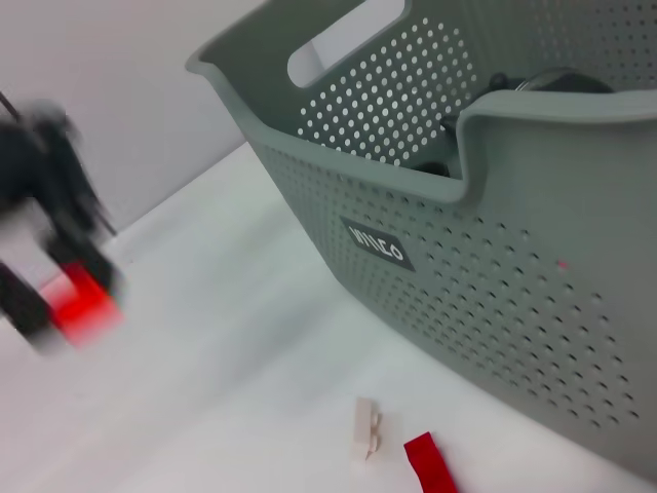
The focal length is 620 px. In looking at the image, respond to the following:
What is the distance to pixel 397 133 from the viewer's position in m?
0.502

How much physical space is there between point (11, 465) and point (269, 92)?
0.357 m

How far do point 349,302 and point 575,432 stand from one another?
20.5 centimetres

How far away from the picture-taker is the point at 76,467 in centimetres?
45.6

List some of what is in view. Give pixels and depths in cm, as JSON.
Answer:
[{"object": "bin", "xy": [493, 278], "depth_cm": 23.6}]

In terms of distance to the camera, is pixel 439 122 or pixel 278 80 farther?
pixel 439 122

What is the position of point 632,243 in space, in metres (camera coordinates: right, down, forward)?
(0.078, -0.002, 0.165)

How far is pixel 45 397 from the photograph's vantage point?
55.2 cm

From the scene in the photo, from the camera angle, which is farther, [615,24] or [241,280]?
[241,280]

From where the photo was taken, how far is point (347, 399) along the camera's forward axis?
382mm

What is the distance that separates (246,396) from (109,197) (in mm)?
423

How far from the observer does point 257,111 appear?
0.433 metres

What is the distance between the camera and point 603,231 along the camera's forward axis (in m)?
0.171

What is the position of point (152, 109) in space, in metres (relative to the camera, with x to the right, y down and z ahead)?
(-0.218, -0.168, 0.748)

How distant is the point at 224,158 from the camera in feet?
2.646

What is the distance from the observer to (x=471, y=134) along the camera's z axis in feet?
0.573

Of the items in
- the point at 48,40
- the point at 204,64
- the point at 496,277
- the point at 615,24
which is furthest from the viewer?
the point at 48,40

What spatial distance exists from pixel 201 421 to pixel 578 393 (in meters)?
0.270
